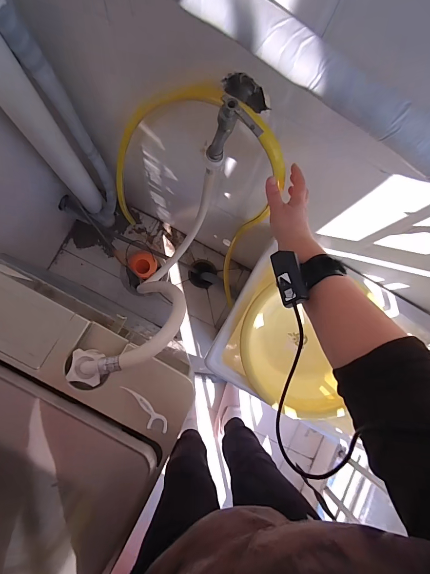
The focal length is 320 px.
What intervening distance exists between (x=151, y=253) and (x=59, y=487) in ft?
3.10

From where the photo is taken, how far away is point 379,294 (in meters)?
0.84

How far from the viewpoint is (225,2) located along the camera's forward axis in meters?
0.29

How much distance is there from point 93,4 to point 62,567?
2.342ft

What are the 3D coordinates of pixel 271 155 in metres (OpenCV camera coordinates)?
(0.087, -0.201, 0.488)

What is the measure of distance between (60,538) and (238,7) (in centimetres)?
55.4

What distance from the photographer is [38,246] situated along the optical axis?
3.768ft

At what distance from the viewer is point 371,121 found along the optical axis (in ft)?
1.06

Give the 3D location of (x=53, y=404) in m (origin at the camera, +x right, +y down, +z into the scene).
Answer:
(-0.180, 0.131, 0.354)

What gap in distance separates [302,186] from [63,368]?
1.390 ft

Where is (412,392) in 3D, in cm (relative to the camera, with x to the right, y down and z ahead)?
(17.1, 9.1, 27.5)

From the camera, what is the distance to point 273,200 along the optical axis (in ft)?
1.58

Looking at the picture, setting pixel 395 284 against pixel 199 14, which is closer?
pixel 199 14

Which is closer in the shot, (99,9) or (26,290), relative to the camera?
(26,290)

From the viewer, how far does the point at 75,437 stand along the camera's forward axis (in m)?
0.35

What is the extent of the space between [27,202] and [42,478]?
901 millimetres

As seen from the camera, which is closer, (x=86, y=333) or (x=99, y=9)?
(x=86, y=333)

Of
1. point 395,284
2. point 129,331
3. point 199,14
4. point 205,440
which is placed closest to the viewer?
point 199,14

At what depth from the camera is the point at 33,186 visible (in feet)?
3.21

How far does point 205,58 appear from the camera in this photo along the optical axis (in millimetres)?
469

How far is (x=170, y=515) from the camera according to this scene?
740mm

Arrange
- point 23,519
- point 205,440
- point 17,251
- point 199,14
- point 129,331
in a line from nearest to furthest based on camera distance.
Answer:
1. point 199,14
2. point 23,519
3. point 129,331
4. point 17,251
5. point 205,440

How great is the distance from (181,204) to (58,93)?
18.47 inches
